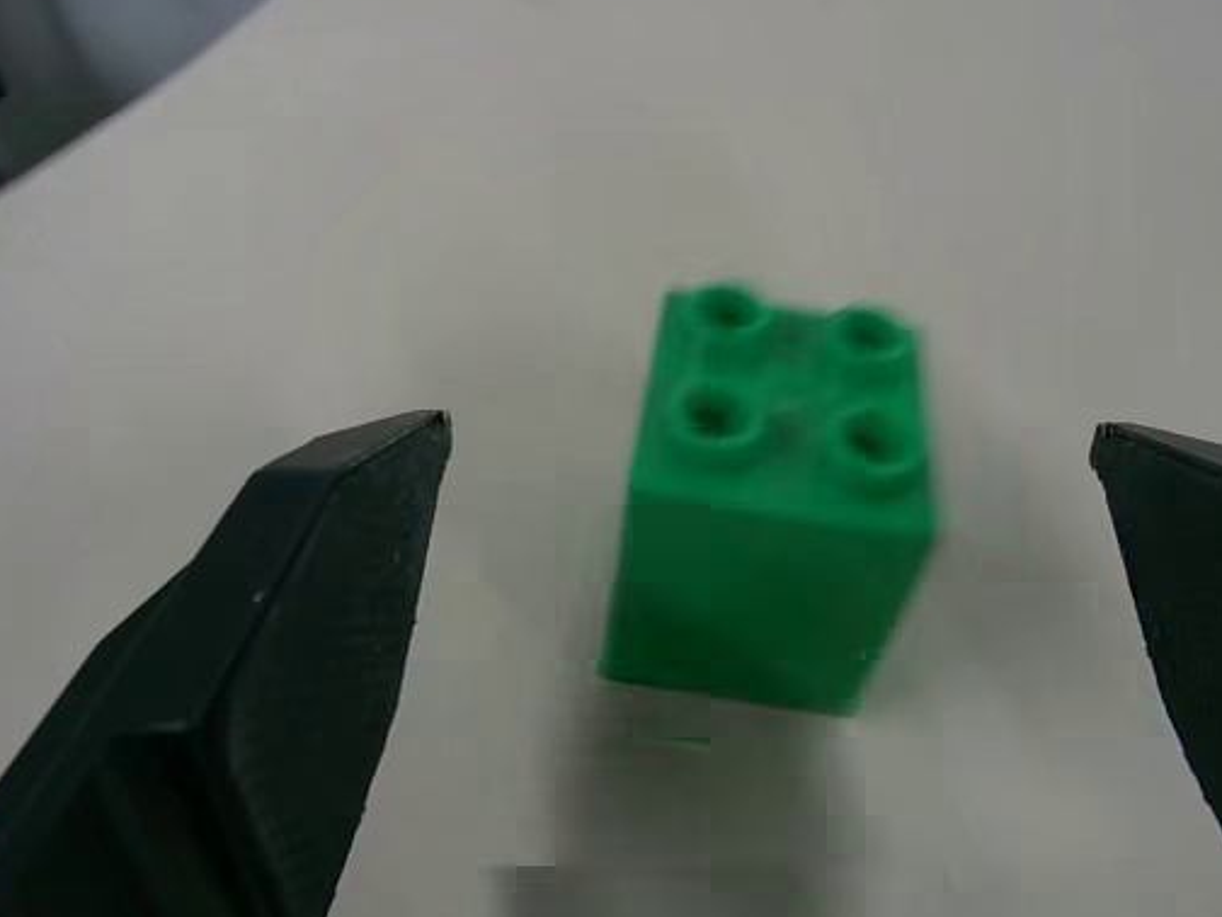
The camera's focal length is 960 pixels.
1. The green cube located at (777, 520): how long in cm?
5cm.
2. how wide the green cube located at (777, 520) is in cm?
3cm.
3. Please report the distance between the lens and the green cube located at (777, 520). Report lengths in cm.
10cm.
